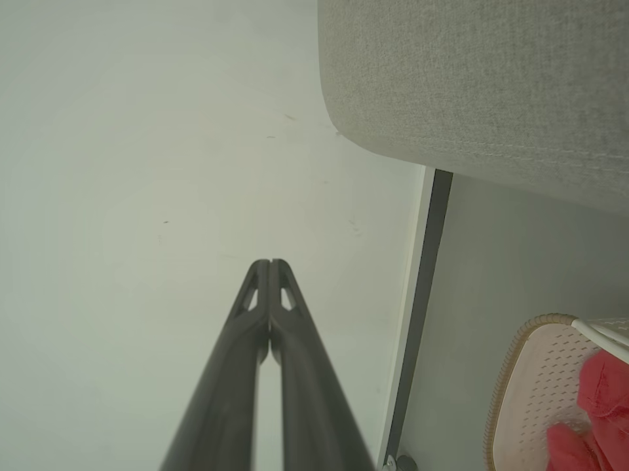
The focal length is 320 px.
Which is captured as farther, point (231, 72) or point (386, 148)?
point (231, 72)

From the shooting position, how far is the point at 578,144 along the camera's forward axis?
0.143m

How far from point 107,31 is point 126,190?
0.248 m

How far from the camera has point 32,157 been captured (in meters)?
0.498

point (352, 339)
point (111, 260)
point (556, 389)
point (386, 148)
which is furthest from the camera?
point (352, 339)

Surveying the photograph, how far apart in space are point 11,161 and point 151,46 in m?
0.308

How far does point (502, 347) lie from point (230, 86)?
0.668 meters

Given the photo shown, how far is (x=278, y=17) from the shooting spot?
1.711ft

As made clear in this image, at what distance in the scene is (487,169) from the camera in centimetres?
22.0

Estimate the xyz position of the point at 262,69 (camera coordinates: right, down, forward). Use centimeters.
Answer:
(-8.7, -27.7, 54.3)

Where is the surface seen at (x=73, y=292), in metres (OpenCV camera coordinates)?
(-0.492, 0.115, 0.593)

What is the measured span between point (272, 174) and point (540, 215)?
0.442 metres

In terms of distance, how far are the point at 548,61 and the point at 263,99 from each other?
0.490 metres

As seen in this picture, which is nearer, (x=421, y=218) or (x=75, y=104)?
(x=75, y=104)

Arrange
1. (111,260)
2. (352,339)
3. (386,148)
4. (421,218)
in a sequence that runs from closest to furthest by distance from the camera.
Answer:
(386,148), (111,260), (421,218), (352,339)

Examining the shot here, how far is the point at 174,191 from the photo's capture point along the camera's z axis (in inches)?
22.81

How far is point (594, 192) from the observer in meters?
0.160

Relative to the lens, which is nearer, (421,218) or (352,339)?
(421,218)

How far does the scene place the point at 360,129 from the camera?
1.173 ft

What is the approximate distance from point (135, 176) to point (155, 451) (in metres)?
0.727

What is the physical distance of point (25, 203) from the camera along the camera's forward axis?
0.516 meters

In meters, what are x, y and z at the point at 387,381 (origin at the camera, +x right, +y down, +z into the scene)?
(0.203, 0.405, 0.874)

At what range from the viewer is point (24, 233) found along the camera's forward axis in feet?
1.743
